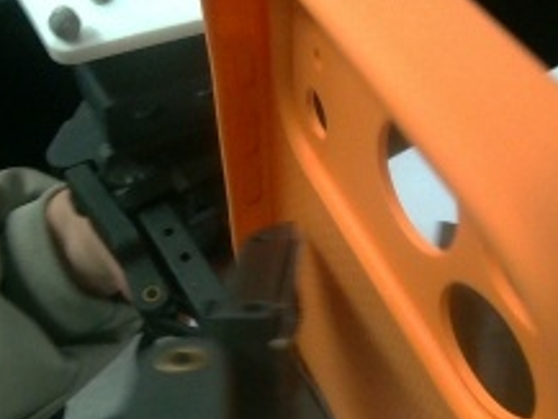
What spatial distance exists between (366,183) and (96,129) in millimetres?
133

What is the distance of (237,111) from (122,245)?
7.6 cm

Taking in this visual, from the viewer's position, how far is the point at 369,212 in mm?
68

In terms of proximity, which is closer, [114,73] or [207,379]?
[207,379]

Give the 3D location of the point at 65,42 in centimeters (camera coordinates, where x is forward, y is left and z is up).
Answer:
(11.5, 4.2, 3.3)

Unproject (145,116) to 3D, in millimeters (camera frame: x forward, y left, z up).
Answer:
(169, 39, 27)

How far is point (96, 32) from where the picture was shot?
0.386 ft

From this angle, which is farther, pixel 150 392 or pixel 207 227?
pixel 207 227

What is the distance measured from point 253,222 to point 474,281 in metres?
0.069

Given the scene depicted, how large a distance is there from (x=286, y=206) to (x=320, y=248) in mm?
16

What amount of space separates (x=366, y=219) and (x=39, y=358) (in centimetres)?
23.7

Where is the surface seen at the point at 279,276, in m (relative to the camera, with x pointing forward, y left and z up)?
(0.091, 0.000, -0.011)

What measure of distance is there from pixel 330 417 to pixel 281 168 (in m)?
0.060

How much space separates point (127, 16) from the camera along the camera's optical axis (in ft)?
0.400

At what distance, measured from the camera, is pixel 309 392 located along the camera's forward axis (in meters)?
0.125

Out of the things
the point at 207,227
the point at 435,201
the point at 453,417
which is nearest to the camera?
the point at 453,417

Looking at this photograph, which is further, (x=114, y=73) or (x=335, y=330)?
(x=114, y=73)

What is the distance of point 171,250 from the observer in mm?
162

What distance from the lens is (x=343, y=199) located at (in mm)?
75

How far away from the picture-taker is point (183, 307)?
0.157m

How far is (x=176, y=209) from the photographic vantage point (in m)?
0.175

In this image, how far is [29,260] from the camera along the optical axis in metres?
0.251

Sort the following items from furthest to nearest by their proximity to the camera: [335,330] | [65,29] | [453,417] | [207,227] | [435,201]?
[435,201]
[207,227]
[65,29]
[335,330]
[453,417]
